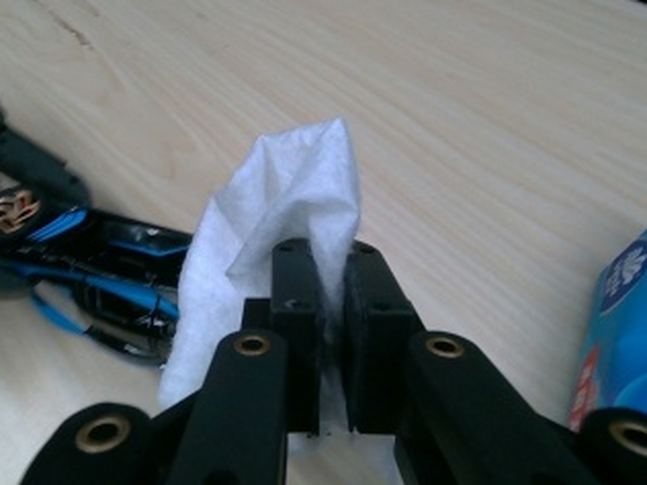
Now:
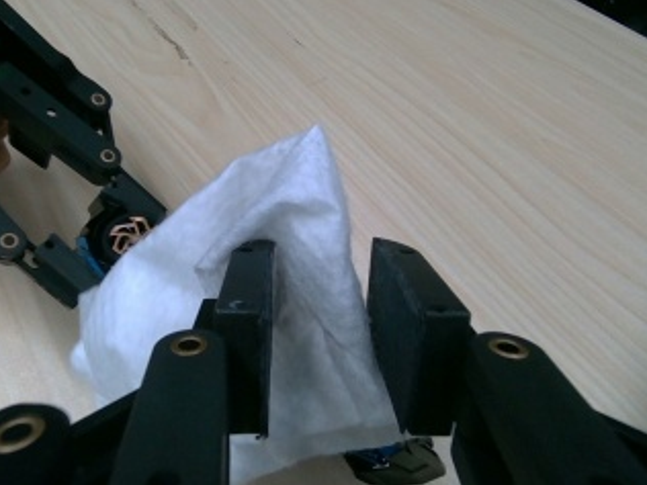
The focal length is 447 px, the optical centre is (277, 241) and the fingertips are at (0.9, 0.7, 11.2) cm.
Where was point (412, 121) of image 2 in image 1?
[315, 73]
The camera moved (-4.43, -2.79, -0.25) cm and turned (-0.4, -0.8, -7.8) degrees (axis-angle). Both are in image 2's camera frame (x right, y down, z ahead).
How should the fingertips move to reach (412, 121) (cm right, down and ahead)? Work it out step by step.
Match in image 1: (315, 73)
Lens distortion: small
With the camera's turn undone = (315, 73) rotated by (0.4, 0.8, 7.8) degrees = (344, 76)
Shift in x = 344 - 412 = -68 px
Pixels from centre = 344 - 277 = 67 px
Depth = (focal length * move right - pixels from centre * move ahead) / shift = (447 * (-4.43) - 67 * (-0.25)) / (-68) = (-1980.21 - (-16.75)) / (-68) = -1963.46 / (-68) = 28.9 cm
Right of the camera = (x - centre x) * depth / focal length = (412 - 277) * 28.9 / 447 = 8.7 cm
Down from the camera = (y - centre y) * depth / focal length = (121 - 241) * 28.9 / 447 = -7.8 cm
Offset = (right, down, depth) - fingertips = (8.7, -7.8, 28.9) - (0.9, 0.7, 11.2) = (7.8, -8.5, 17.7) cm
Between the fingers? no
